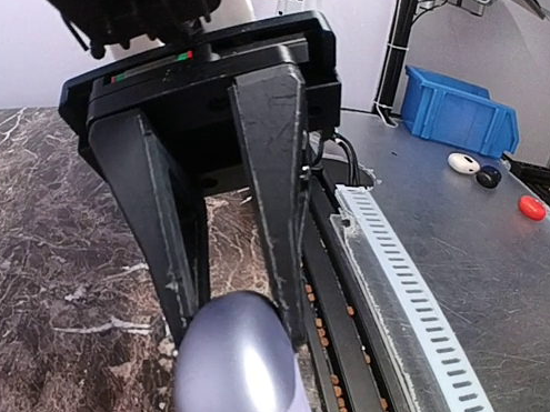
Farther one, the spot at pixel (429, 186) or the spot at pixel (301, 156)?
The spot at pixel (429, 186) is more distant.
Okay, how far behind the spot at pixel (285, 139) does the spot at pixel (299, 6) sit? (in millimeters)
Depth difference is 309 mm.
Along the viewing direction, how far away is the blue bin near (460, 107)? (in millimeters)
About 649 mm.
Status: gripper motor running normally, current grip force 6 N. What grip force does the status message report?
The reported grip force is 6 N.
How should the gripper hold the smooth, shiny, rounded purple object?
Grip it gently but firmly on both sides so that its smooth surface doesn't slip or get scratched.
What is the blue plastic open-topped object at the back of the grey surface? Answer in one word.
Bin
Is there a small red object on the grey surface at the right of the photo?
Yes, there is.
